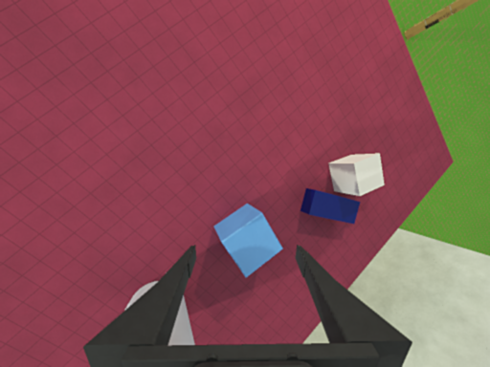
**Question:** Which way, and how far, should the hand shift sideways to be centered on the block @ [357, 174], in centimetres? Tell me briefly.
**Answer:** About 13.7 centimetres to the right, I think.

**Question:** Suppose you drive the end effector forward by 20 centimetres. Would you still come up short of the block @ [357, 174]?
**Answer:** No

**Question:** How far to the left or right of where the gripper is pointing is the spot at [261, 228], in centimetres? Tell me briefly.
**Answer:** Maybe 1.6 centimetres to the right.

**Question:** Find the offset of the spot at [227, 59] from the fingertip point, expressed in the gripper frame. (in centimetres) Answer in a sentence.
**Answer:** The fingertips need to go 1.8 centimetres to the left, 16.8 centimetres up and 11.1 centimetres forward.

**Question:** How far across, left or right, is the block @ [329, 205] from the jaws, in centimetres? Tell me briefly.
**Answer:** Approximately 11.3 centimetres to the right.

